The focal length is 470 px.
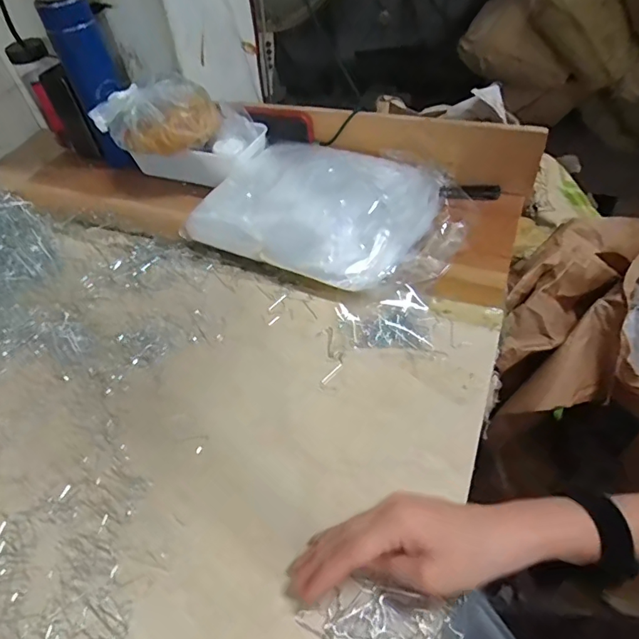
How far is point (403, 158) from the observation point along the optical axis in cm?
58.1

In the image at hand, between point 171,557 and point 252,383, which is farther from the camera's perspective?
point 252,383

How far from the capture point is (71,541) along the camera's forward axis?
0.368 m

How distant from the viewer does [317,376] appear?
0.456m

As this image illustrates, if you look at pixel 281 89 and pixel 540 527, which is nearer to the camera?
pixel 540 527

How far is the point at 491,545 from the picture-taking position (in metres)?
0.297

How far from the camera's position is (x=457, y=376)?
44.3cm

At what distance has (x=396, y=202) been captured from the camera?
20.36 inches

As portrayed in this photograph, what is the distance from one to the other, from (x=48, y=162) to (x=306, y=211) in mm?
486

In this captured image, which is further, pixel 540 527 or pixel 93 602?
pixel 93 602

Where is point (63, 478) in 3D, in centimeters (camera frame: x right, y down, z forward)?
(-22.3, 13.8, 40.6)

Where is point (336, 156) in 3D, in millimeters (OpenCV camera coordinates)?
(21, -202, 587)

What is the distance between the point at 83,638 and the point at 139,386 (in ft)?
0.680

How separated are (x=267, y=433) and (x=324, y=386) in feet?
0.229

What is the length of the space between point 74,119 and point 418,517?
722 mm

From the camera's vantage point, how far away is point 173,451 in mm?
411

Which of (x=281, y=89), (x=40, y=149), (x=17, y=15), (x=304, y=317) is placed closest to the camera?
(x=304, y=317)

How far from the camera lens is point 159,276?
1.830 ft

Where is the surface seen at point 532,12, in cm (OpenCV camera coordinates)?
(62.9, -90.5, 140.3)

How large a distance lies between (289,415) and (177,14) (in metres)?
0.545

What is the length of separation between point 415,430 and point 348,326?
0.413ft

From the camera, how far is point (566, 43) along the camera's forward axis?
1293 mm

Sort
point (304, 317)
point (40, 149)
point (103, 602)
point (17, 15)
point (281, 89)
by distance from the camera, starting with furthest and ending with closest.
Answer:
point (281, 89) → point (40, 149) → point (17, 15) → point (304, 317) → point (103, 602)
